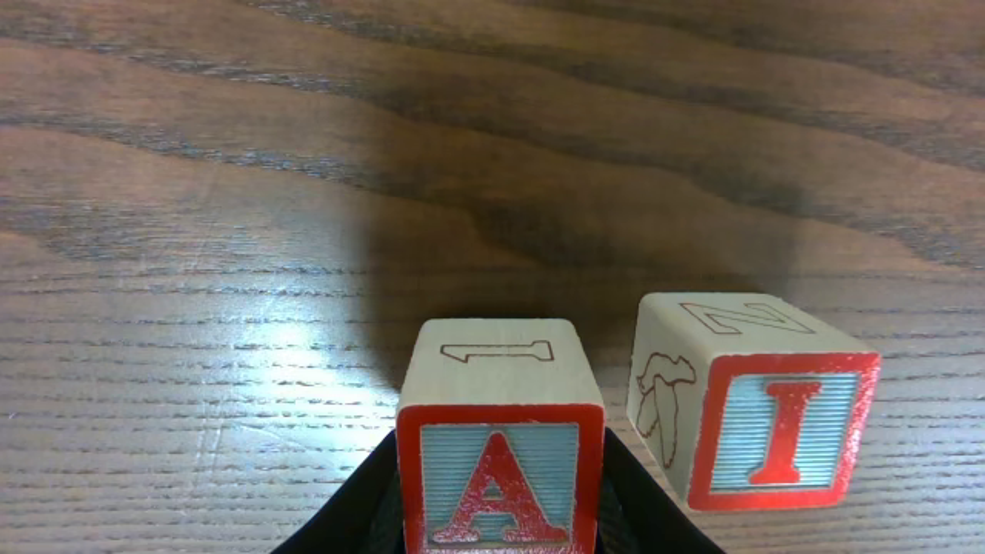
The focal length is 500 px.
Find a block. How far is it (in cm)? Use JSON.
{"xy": [754, 379], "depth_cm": 7.9}
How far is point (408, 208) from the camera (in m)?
0.095
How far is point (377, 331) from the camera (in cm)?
10.2
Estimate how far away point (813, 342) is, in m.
0.082
